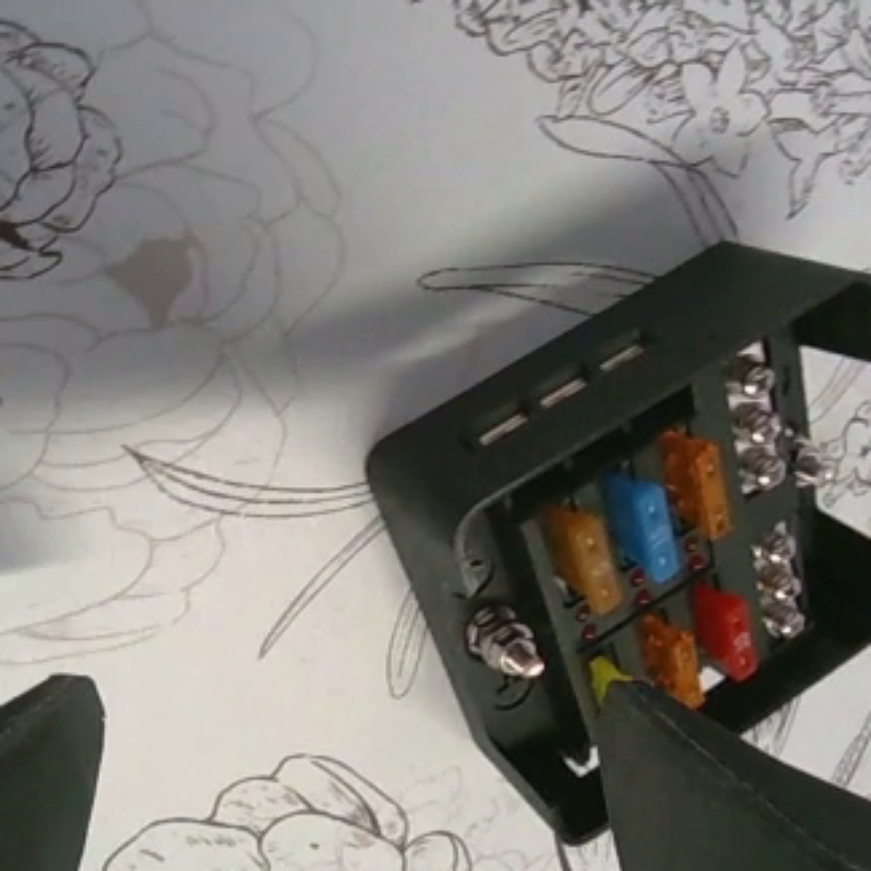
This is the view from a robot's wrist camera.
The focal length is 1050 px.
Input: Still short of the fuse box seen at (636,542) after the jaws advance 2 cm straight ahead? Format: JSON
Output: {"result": true}
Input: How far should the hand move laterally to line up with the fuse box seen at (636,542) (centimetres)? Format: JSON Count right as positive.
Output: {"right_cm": 5.4}
